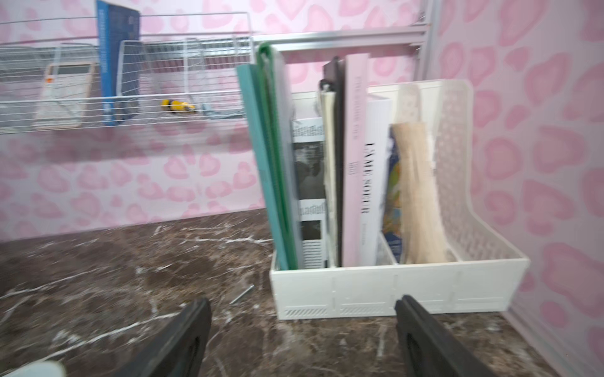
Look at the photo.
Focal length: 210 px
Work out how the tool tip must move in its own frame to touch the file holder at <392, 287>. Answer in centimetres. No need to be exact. right: 12, then down: 15, then forward: 14
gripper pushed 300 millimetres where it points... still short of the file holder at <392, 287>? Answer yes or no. no
